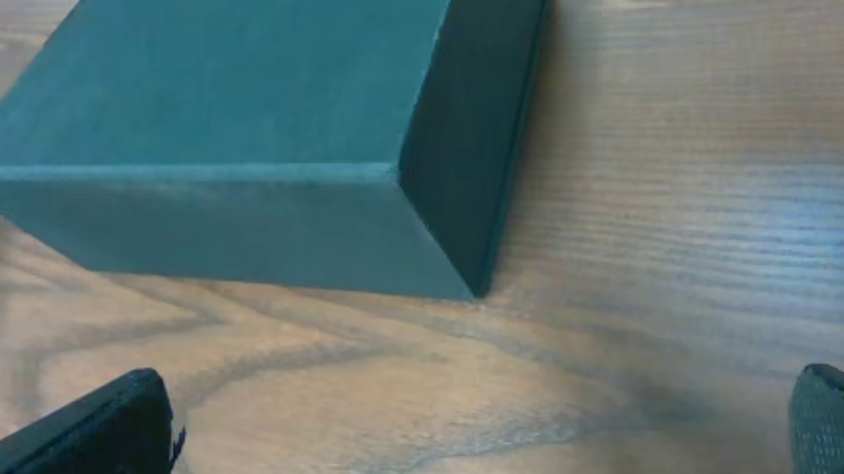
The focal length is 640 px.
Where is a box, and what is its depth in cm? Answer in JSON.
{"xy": [250, 128], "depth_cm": 20.1}
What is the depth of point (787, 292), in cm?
20.3
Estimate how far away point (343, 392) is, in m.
0.234
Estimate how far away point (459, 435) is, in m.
0.212
